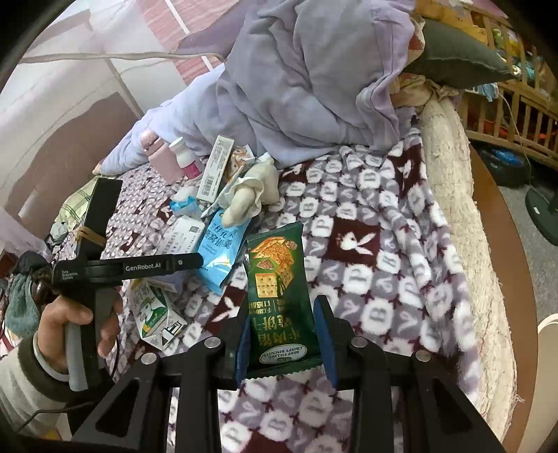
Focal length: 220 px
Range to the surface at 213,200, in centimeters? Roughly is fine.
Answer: About 30 cm.
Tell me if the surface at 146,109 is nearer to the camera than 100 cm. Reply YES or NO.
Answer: NO.
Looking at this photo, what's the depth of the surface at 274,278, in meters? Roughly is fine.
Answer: About 0.11 m.
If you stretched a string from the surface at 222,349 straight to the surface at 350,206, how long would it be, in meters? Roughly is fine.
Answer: About 0.20 m.
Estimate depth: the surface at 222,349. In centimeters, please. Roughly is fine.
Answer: About 7 cm.
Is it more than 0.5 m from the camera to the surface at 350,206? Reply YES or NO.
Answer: NO.
